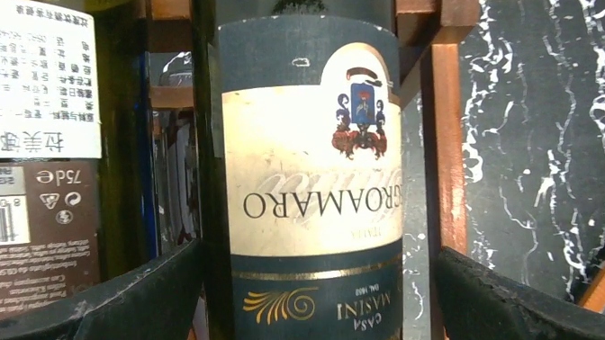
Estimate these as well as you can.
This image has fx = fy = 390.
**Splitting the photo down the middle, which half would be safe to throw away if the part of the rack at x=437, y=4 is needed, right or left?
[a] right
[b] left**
b

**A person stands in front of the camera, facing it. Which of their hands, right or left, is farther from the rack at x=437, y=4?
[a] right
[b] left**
a

